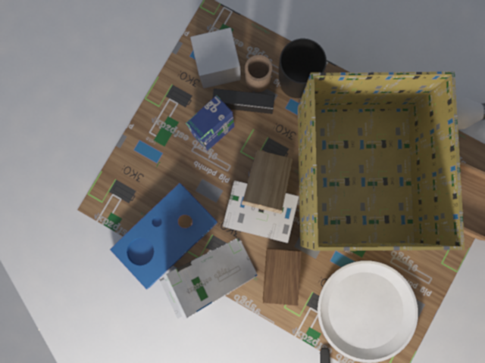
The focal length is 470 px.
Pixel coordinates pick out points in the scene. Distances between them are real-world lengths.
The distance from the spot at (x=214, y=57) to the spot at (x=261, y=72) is 8.9 cm.
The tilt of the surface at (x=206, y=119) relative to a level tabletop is 0 degrees.
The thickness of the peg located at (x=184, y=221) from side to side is 2.0 cm.
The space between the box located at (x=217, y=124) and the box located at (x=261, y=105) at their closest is 0.6 cm.
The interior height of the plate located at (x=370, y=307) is 1.1 cm.
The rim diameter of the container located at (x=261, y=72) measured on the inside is 3.2 cm.
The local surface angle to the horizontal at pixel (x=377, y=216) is 0 degrees.
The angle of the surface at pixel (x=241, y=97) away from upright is 90 degrees.
